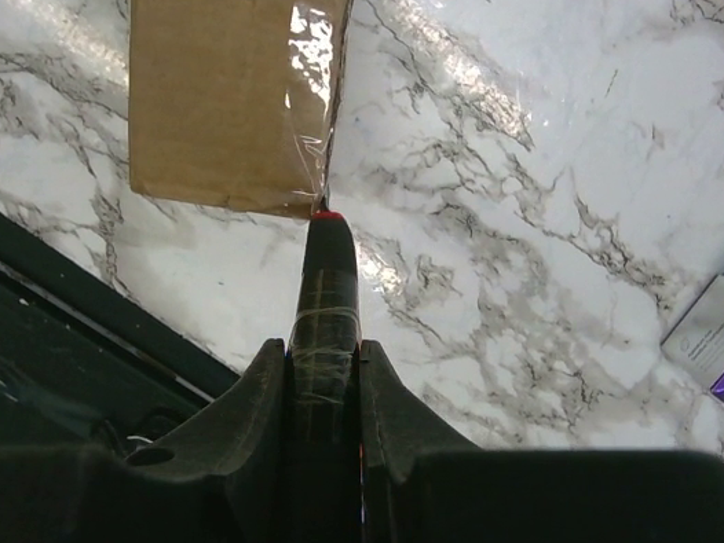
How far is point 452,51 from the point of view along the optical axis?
0.845 feet

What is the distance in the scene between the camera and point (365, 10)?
9.71 inches

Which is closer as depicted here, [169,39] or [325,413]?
[325,413]

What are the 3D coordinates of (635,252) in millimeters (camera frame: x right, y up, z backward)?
(157, 11, -313)

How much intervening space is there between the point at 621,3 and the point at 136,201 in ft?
0.834

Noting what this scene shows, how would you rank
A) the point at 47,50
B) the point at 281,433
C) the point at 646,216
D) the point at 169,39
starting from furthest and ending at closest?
the point at 646,216
the point at 47,50
the point at 169,39
the point at 281,433

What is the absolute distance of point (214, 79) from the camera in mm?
183

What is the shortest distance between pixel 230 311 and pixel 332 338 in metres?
0.184

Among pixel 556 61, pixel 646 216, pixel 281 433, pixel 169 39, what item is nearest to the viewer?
pixel 281 433

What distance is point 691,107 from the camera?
27.9cm

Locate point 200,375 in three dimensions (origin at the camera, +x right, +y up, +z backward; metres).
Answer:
(-0.099, -0.064, -0.327)

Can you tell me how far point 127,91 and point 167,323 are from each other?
0.127 metres

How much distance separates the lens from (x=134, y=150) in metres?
0.192

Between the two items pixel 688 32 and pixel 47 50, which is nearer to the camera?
pixel 47 50

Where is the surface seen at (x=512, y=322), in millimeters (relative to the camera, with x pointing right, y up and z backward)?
(90, -31, -326)

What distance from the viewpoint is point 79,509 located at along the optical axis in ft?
0.101

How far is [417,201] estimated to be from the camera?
28.8 cm

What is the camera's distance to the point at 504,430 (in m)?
0.362

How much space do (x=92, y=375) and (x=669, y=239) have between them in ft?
1.138

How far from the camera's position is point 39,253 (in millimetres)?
284

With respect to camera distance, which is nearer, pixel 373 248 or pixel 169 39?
pixel 169 39

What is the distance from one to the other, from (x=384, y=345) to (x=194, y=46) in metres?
0.201
